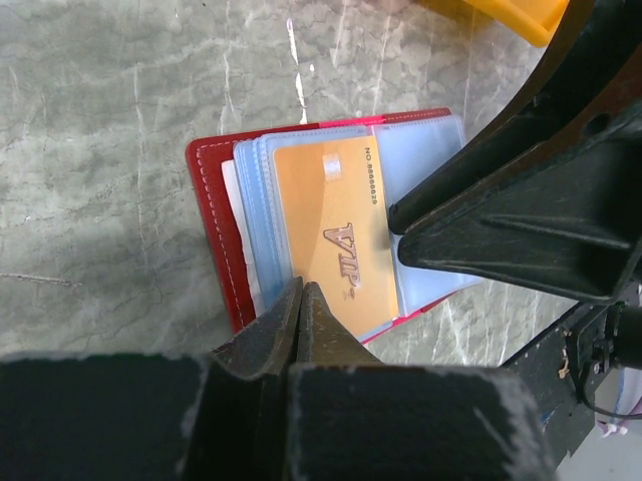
Guess how far the surface at column 156, row 247 is from the lens.
Options: 21.5 centimeters | 13.0 centimeters
Answer: 13.0 centimeters
How far from the camera would you say the surface at column 417, row 169 is?
Options: 19.7 centimeters | 4.2 centimeters | 9.1 centimeters | 42.8 centimeters
Answer: 19.7 centimeters
Where along the depth axis is the surface at column 502, row 308, counting from the camera?
Options: 27.6 centimeters | 57.2 centimeters
Answer: 27.6 centimeters
From the camera's point of view, which is nearer: the surface at column 372, row 294 or the surface at column 501, row 88?
Options: the surface at column 501, row 88 | the surface at column 372, row 294
Answer: the surface at column 372, row 294
Could you tell me how far apart the surface at column 417, row 169 and the surface at column 117, row 365 really are?
Options: 31.7 centimeters | 18.3 centimeters | 10.6 centimeters
Answer: 18.3 centimeters
which is deeper the surface at column 55, row 300 or the surface at column 117, row 365
Options: the surface at column 117, row 365 | the surface at column 55, row 300
Answer: the surface at column 55, row 300
How far apart are the surface at column 372, row 294 and the surface at column 501, row 88 in real space, point to point?
Options: 19.3 centimeters | 9.3 centimeters | 13.4 centimeters | 6.4 centimeters
Answer: 19.3 centimeters
Can you estimate how far the surface at column 55, row 300 is from the surface at column 156, row 247?
Options: 2.2 centimeters | 3.2 centimeters
Answer: 3.2 centimeters
